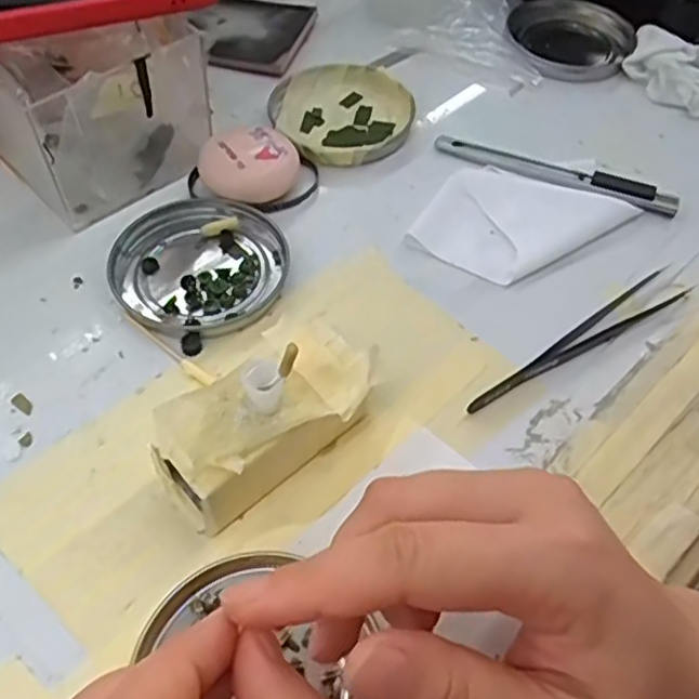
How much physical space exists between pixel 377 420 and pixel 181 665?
5.76 inches

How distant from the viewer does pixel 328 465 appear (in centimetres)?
27.8

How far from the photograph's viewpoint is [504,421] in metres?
0.29

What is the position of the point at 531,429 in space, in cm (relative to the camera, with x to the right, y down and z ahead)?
(7.3, 3.2, 29.0)

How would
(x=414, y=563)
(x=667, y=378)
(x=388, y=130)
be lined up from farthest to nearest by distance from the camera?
(x=388, y=130), (x=667, y=378), (x=414, y=563)

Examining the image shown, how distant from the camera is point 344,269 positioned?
1.098ft

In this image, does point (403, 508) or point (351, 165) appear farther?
point (351, 165)

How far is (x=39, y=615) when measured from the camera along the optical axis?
0.24 metres

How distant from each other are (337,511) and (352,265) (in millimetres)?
121

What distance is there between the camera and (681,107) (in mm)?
413

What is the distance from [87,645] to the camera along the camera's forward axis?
0.24m

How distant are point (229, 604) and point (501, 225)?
0.24 meters

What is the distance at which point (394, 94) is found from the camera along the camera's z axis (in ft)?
1.34

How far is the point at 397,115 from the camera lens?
40.1cm

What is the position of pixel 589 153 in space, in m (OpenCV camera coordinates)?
(0.129, -0.106, 0.388)

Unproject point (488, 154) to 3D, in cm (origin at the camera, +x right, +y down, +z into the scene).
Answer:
(7.4, -10.4, 38.5)

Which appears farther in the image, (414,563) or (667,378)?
(667,378)

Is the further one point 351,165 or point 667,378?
point 351,165

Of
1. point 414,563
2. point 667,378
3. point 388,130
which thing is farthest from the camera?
point 388,130

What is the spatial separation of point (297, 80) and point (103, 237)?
15.1 cm

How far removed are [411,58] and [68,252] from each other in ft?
0.78

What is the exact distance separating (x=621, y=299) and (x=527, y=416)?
8.1 centimetres

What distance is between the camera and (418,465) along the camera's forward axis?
279 millimetres
